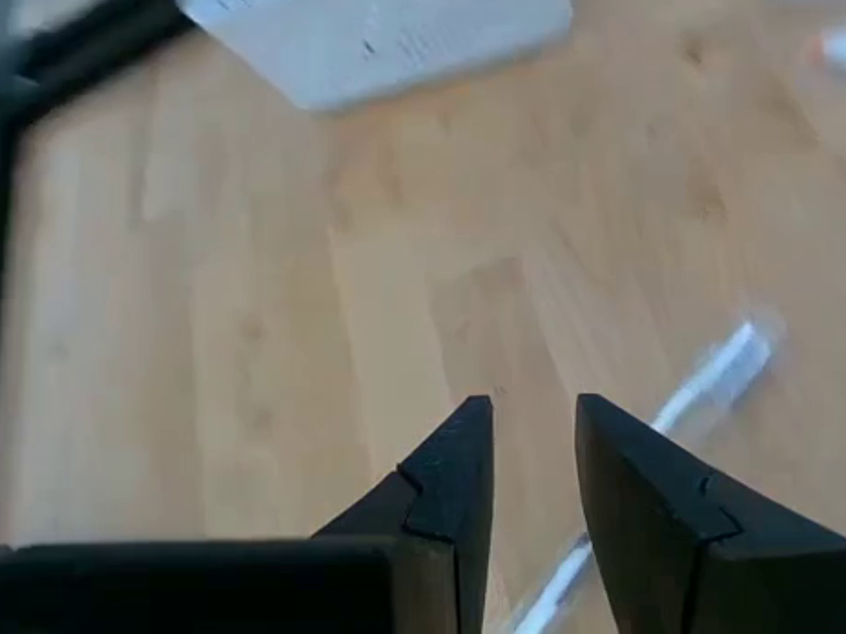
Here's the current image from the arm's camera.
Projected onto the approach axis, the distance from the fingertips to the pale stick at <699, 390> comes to eleven centimetres.
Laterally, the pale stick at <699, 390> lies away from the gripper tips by eight centimetres to the right.
